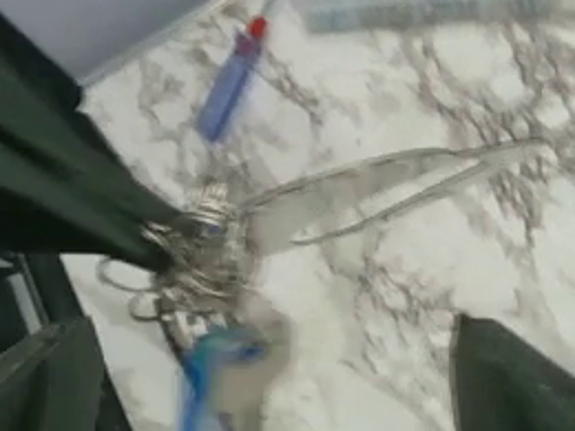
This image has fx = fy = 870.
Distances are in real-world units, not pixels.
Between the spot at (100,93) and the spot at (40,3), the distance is 3.7 in.
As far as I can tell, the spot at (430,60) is 26.3 in from the camera.
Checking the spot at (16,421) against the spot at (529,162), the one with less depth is the spot at (16,421).
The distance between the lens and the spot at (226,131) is 27.4 in.
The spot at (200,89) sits 28.8 in from the camera.
